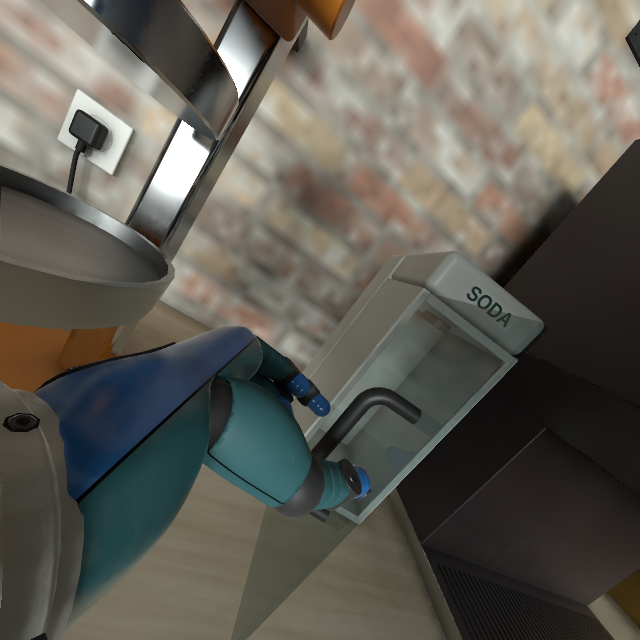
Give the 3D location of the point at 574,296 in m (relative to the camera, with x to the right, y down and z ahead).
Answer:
(0.360, -0.033, 0.348)

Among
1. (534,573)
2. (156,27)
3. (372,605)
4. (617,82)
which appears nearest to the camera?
(156,27)

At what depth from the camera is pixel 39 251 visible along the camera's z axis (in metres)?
0.110

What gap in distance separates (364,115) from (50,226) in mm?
494

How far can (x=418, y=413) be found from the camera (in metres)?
0.141

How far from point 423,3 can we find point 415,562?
0.849 m

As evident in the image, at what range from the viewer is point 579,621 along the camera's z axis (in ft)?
1.379

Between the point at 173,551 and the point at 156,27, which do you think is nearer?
the point at 156,27

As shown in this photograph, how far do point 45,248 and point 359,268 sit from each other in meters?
0.472

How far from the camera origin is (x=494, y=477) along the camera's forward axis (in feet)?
1.032

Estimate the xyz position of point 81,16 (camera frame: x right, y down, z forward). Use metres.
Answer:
(-0.080, -0.102, 0.082)

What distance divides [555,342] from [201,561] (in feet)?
1.545

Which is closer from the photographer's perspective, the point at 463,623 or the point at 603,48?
the point at 463,623

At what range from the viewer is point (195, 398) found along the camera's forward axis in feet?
0.220

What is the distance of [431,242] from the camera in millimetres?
531

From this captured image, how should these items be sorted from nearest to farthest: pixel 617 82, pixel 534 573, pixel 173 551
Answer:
pixel 173 551 < pixel 534 573 < pixel 617 82

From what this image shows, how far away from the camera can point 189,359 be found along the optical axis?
0.255ft

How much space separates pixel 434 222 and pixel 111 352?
0.577 m

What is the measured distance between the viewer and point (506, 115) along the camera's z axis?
0.470 m

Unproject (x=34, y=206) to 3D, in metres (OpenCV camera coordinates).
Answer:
(-0.161, -0.064, 0.138)

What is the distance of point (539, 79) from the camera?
457 millimetres

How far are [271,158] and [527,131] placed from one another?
503mm

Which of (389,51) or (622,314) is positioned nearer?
(622,314)
